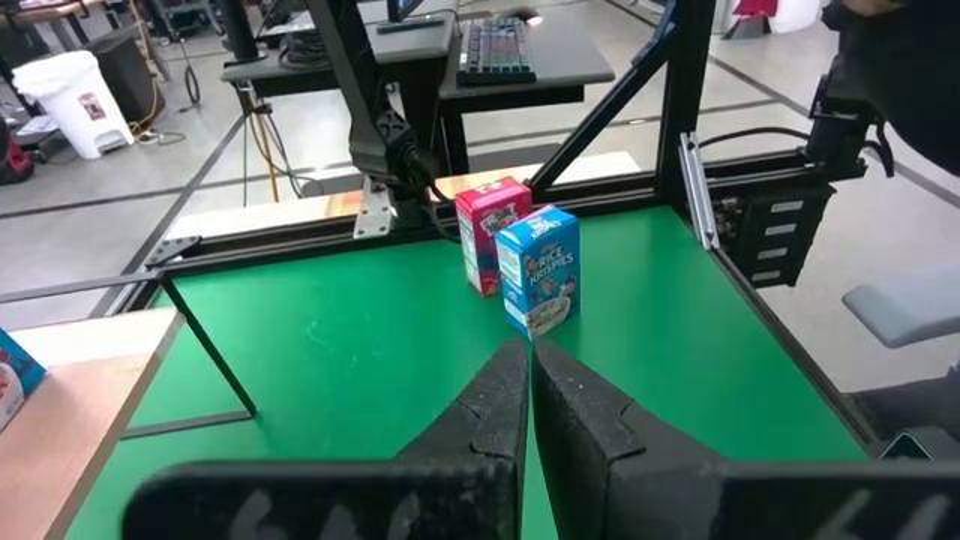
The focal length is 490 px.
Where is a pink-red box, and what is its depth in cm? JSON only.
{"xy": [495, 203], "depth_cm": 51.2}
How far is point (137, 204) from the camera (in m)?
2.82
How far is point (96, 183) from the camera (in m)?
3.11
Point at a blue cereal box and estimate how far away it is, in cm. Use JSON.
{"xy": [537, 245], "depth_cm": 44.9}
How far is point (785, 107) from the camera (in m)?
2.94
